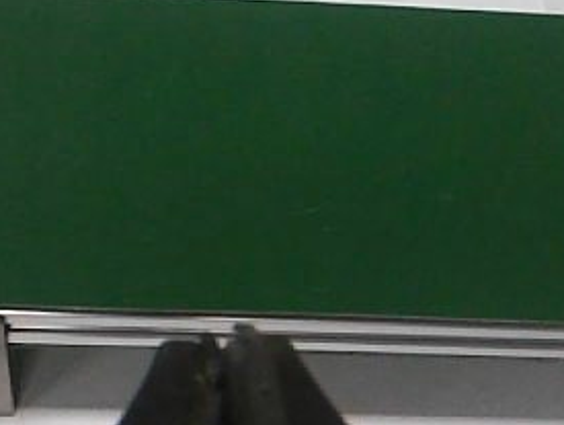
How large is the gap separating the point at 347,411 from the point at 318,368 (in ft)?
0.066

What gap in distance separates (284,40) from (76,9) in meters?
0.084

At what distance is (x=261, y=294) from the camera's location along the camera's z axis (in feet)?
1.085

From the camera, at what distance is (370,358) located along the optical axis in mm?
402

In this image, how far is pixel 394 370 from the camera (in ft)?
1.316

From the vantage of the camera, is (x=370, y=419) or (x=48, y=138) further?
(x=370, y=419)

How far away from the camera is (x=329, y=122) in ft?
1.244

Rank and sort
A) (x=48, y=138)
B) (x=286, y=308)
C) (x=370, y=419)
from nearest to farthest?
(x=286, y=308)
(x=48, y=138)
(x=370, y=419)

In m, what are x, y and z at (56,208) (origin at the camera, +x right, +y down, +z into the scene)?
(-0.077, -0.001, 0.338)

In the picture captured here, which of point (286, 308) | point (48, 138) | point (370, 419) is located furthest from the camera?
point (370, 419)

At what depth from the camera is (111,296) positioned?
0.321 m

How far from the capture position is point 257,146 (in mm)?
367

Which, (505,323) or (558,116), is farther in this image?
(558,116)

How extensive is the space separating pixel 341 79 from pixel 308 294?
10.0cm

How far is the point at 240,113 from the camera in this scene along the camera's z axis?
0.375 meters

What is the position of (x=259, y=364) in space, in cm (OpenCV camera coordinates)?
(-0.3, 1.7, 11.1)

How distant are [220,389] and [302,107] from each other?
10.85 inches

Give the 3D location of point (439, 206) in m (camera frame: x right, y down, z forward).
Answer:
(0.056, -0.002, 0.363)

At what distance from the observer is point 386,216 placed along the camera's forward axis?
35.7 centimetres

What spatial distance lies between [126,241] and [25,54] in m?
0.093

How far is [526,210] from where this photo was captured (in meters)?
0.368

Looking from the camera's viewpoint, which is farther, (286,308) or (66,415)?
(66,415)

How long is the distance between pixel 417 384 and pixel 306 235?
9.0cm
